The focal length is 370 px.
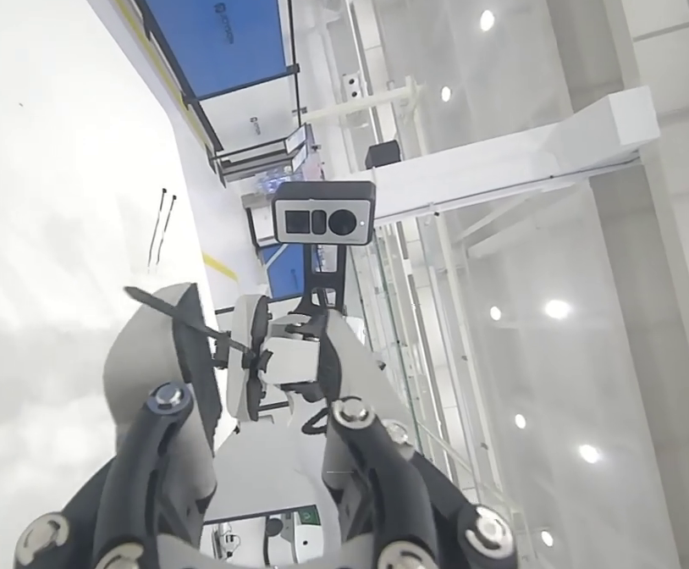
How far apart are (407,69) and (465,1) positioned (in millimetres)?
787

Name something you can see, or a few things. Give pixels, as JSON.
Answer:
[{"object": "thin black zip tie", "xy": [180, 320]}]

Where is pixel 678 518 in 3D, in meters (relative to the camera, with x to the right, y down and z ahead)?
(2.240, 1.656, 3.188)

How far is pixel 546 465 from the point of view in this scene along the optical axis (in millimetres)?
4152

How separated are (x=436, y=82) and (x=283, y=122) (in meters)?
2.177

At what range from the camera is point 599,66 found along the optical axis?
10.380 feet

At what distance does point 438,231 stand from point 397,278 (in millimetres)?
753

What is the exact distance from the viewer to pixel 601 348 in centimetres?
349.2

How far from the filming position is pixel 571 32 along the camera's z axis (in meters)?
3.271

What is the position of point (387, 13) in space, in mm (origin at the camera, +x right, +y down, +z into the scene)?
(366, -2928, 4449)

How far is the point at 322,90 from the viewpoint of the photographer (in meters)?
4.062

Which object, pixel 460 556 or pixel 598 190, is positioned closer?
pixel 460 556

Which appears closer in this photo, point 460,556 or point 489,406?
point 460,556

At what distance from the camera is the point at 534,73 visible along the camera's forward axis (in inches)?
135.80

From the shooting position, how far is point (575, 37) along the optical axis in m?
3.260

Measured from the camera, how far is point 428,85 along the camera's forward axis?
14.388ft

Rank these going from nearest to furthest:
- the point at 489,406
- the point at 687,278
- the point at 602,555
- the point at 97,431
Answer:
the point at 97,431 → the point at 687,278 → the point at 602,555 → the point at 489,406

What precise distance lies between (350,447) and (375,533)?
0.057 ft
